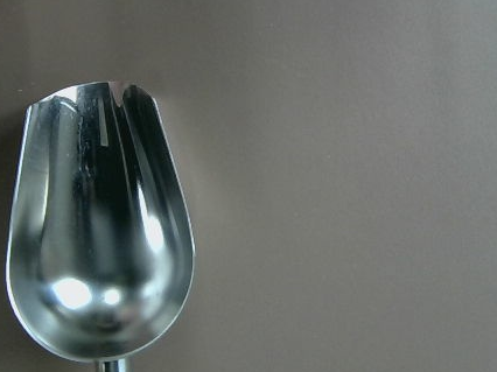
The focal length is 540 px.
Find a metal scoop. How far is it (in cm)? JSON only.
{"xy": [99, 260], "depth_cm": 29.5}
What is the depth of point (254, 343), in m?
0.327
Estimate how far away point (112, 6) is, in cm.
31.4
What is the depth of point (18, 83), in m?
0.313
